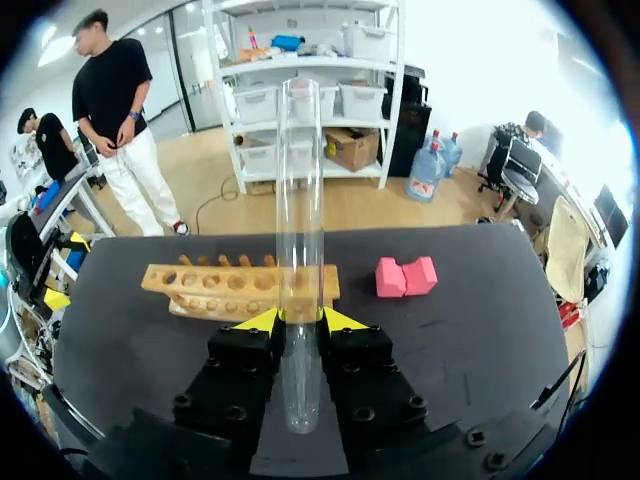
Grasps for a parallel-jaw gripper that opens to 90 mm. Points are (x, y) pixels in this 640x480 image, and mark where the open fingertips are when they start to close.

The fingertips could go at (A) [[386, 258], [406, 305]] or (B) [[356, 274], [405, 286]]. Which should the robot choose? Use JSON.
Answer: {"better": "A", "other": "slips"}

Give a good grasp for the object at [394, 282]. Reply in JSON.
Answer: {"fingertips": [[398, 262], [406, 300]]}

